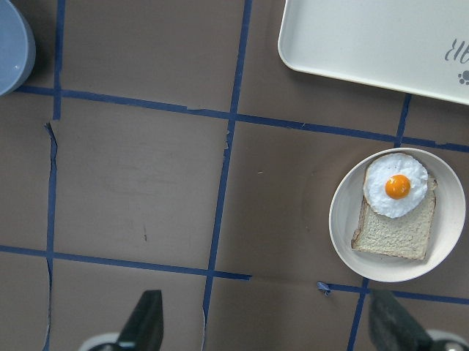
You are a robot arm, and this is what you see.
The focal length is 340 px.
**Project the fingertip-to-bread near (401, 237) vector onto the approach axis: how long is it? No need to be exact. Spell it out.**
Thirteen inches

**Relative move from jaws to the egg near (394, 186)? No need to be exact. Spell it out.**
Eight inches right, zero inches up, twelve inches forward

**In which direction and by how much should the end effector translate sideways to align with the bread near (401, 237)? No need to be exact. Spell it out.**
Nine inches right

